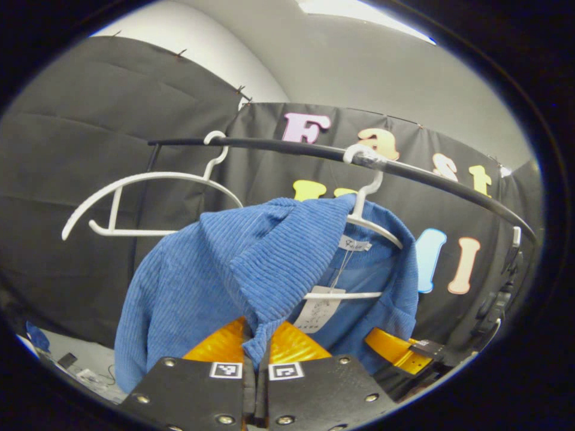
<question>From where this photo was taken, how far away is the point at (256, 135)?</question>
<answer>44.7 in</answer>
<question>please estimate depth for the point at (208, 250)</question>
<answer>5.9 in</answer>
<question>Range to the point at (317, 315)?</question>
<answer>9.6 in</answer>
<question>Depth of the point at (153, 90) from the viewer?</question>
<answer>24.6 in</answer>
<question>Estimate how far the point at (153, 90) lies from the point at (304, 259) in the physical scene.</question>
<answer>46.9 in</answer>
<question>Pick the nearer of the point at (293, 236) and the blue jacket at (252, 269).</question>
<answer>the blue jacket at (252, 269)</answer>
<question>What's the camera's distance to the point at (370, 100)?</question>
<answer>81.8 in</answer>
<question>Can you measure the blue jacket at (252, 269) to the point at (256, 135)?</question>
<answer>47.3 in</answer>
